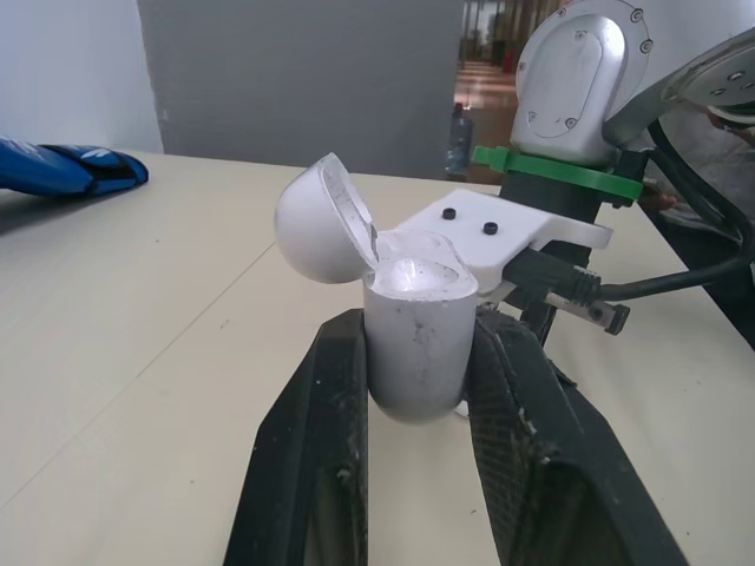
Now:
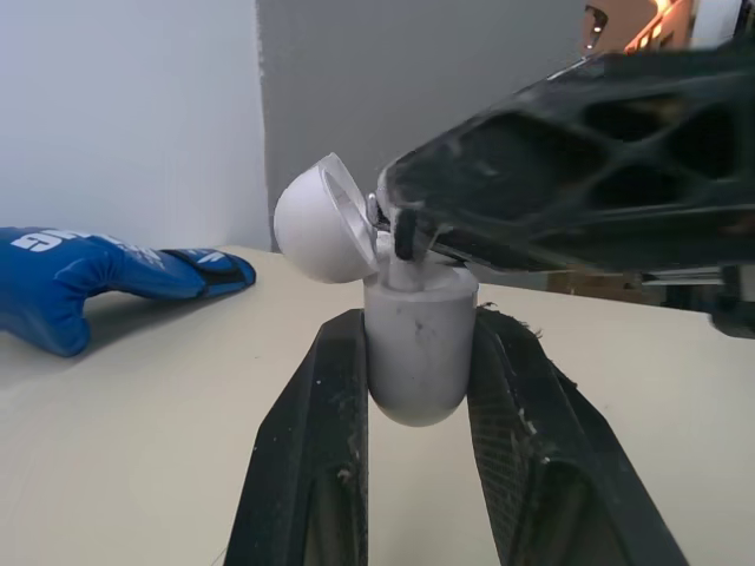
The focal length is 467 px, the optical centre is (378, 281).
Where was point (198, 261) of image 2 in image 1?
[82, 156]
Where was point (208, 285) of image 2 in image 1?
[96, 180]
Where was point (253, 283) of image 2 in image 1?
[145, 181]
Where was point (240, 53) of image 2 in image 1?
out of view
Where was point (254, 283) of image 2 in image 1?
[147, 181]
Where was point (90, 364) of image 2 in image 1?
out of view
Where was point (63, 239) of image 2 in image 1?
out of view
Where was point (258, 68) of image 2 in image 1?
out of view
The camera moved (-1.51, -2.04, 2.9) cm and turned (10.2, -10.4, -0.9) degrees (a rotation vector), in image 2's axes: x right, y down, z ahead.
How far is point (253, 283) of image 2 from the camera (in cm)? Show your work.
In image 1: (145, 181)
Lens distortion: small
With the camera's turn undone = (145, 181) rotated by (-10.2, 10.4, 0.9) degrees = (248, 267)
Disparity in y = 267 - 283 = -16 px
Pixels from centre = 267 - 281 = -14 px
Depth = (focal length * move down - pixels from centre * move ahead) / disparity = (467 * (-2.04) - (-14) * 2.9) / (-16) = (-952.68 - (-40.6)) / (-16) = -912.08 / (-16) = 57.0 cm
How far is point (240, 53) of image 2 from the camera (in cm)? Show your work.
In image 1: out of view, so can't triangulate
Depth ≈ 81.9 cm
